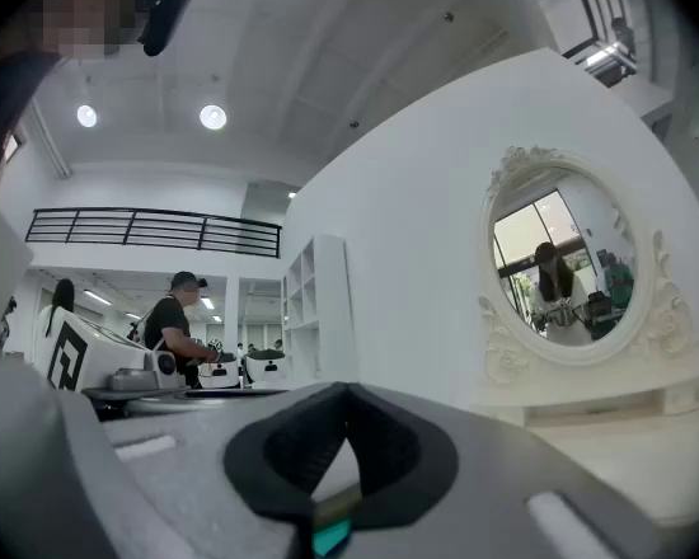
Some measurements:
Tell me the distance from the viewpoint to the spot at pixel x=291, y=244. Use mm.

about 2959mm

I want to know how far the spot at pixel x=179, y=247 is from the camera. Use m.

about 2.703m

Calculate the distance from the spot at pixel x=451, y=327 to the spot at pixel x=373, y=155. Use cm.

about 133.9cm

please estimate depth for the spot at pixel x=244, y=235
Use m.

about 3.593m

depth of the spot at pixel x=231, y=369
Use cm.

about 190.7cm

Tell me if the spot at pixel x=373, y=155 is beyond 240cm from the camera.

no

